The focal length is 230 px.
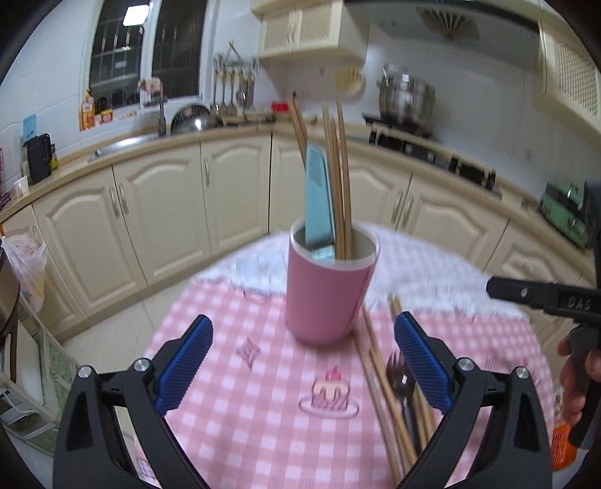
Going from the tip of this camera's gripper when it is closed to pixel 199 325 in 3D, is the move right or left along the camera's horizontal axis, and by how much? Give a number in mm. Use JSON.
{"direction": "left", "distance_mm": 50}

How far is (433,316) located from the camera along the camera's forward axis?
0.27m

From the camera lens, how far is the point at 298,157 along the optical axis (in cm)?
111.8

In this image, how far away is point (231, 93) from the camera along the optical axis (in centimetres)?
135.3

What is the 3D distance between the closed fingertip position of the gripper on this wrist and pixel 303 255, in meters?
0.06

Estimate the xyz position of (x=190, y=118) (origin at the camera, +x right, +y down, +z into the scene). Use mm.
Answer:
(-622, -739, 1020)

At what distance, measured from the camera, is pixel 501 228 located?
0.57 meters

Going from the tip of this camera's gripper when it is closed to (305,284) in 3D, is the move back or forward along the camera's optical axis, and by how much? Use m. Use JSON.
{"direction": "forward", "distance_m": 0.061}

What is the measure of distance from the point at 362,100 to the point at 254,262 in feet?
4.78

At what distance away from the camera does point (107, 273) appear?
32.24 inches

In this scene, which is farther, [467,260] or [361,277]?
[467,260]

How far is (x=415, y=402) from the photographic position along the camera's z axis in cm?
17.2

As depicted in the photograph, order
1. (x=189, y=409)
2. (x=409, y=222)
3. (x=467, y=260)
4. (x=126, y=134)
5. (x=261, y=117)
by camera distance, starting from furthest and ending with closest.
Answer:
(x=261, y=117) → (x=126, y=134) → (x=409, y=222) → (x=467, y=260) → (x=189, y=409)

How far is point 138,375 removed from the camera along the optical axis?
2.21 inches

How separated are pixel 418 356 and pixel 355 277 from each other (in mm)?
99

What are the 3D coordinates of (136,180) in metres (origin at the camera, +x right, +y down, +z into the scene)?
(-0.707, -0.303, 0.764)

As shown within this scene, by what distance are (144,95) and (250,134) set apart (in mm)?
798

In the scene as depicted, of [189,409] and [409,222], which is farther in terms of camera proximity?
[409,222]

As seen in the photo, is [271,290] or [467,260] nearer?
[271,290]

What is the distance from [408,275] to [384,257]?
52 mm

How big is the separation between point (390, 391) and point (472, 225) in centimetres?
74.0

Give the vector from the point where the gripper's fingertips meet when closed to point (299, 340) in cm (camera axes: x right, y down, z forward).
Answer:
(-0.3, 6.0, 10.4)

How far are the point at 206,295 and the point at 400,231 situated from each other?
818 mm

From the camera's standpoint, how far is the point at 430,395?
0.07 m

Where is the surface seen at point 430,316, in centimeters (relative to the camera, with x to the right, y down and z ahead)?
(17.2, 8.8, 26.9)

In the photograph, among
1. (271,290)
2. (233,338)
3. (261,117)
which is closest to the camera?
(233,338)

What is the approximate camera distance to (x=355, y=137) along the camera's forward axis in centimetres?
101.9
